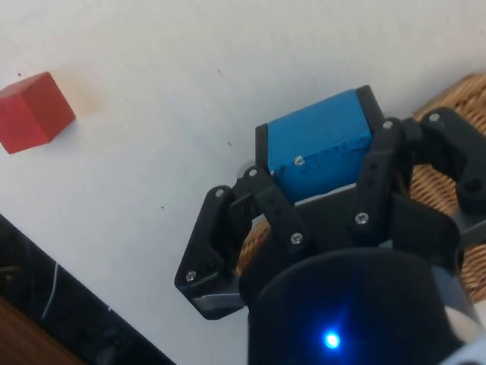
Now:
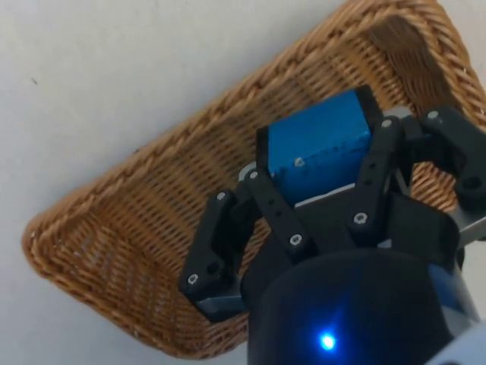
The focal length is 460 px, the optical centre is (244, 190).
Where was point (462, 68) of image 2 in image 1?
out of view
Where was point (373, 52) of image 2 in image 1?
out of view
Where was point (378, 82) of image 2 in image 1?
out of view
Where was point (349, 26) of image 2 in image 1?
[472, 97]
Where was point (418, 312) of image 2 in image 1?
on the gripper
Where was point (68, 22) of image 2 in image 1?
[254, 102]
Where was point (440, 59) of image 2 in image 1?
out of view
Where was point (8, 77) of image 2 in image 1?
[212, 142]
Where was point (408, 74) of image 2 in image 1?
out of view
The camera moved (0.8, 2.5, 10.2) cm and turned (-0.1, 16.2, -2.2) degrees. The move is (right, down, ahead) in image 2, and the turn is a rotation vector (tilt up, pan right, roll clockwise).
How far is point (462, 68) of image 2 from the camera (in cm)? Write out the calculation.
Match in image 1: out of view, so can't triangulate
Depth by eye ~ 25.2 cm
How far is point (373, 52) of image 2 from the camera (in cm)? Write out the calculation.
Match in image 1: out of view, so can't triangulate
Depth by eye ~ 30.0 cm
